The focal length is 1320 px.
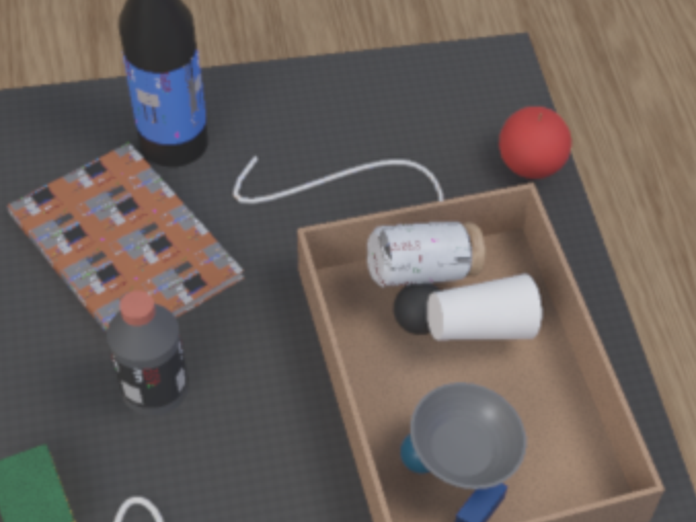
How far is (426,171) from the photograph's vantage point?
1523 millimetres

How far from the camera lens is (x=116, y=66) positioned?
2.48 meters

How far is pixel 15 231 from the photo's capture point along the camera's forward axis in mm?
1472

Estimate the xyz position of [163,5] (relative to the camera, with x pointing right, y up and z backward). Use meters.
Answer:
(-0.181, 0.253, -1.356)

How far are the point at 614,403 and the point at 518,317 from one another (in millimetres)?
130

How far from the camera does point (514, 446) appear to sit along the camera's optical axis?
126.3 cm

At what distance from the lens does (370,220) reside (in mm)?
1395

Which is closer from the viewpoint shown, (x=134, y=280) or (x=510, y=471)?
(x=510, y=471)

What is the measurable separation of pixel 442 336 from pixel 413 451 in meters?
0.12

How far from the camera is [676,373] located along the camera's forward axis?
2103 millimetres

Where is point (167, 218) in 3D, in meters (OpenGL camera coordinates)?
(-0.193, 0.045, -1.467)

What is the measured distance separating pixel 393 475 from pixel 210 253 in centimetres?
32.2

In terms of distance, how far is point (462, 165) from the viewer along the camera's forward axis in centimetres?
153.4

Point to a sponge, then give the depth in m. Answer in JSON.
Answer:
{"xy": [31, 500], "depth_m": 1.250}

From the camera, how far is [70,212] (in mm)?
1471

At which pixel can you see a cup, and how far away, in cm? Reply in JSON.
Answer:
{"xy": [487, 311], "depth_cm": 131.5}

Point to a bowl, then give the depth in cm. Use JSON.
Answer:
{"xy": [469, 436], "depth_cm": 128.1}

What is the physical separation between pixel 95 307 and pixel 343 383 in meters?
0.29
